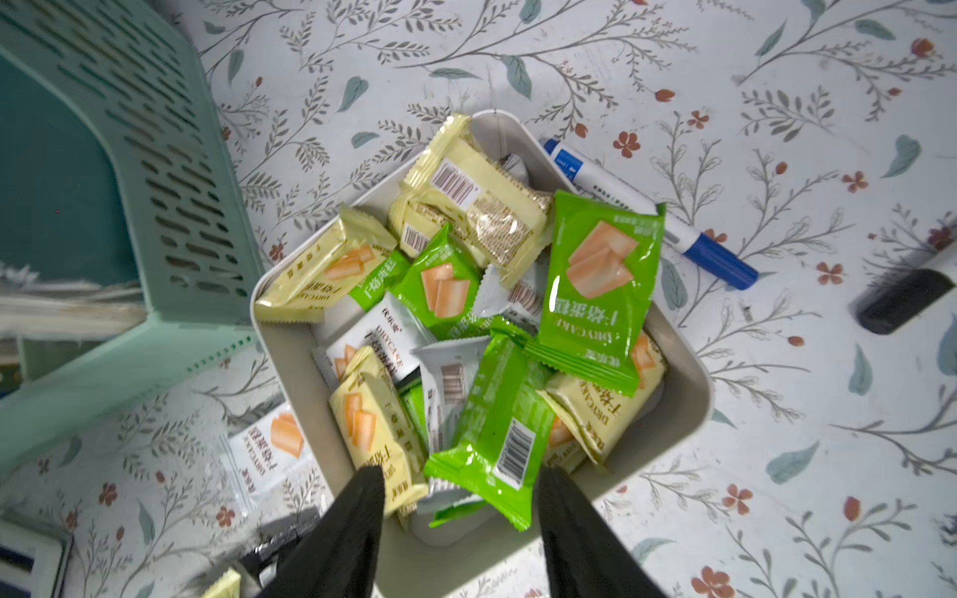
The blue-capped marker at pixel (720, 261) lies roughly 19 cm from the fingertips.
If you compare the cookies at pixel (455, 289) and the green packet at pixel (492, 435), the one nearest the gripper jaws is the green packet.
